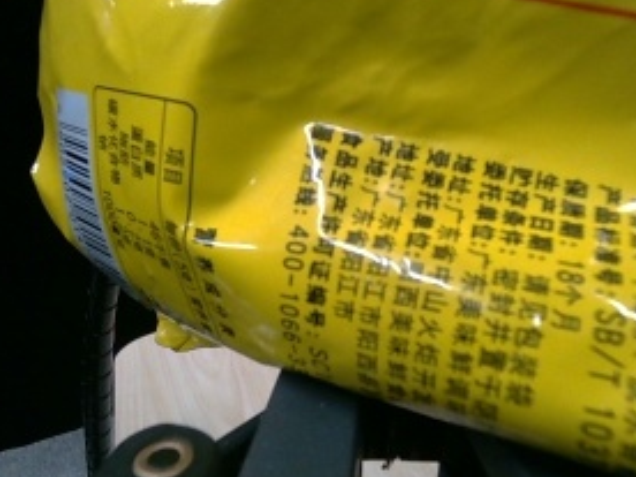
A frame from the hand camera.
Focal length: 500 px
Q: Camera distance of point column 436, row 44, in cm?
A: Its depth is about 6.1cm.
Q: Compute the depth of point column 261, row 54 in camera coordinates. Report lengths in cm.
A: That's 6.3cm.
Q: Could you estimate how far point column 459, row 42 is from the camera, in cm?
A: 6.0cm from the camera.
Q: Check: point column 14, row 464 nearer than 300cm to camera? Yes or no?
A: yes
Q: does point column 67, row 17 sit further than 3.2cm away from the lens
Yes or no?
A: yes
